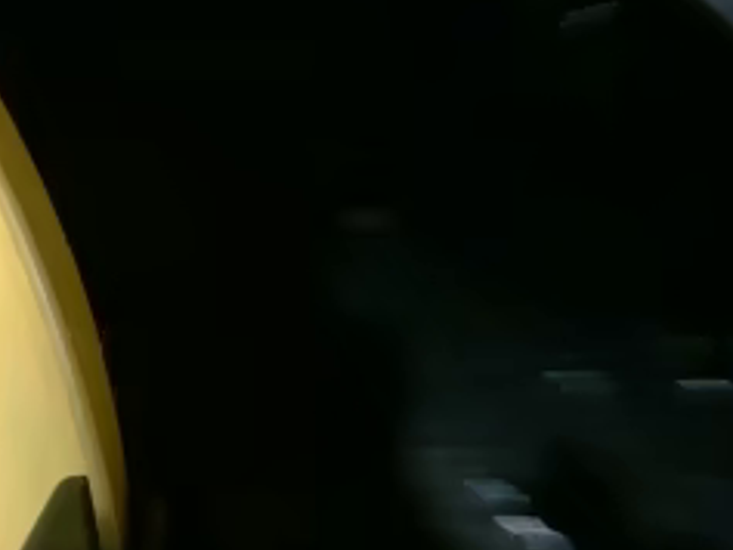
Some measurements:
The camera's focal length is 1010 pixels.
What is the direct line distance between the spot at (x=567, y=54) and the spot at (x=555, y=502), in centimetres? Digits only.
=> 7.6
how far away is the spot at (x=582, y=72) from the camera in this shot
In centimetres, please. Digits only.
=> 18.4
distance from camera to the spot at (x=607, y=542), in centimetres? Digits only.
=> 18.4
What depth does the camera see the spot at (x=156, y=264) at, in centimetres? Digits only.
=> 18.7
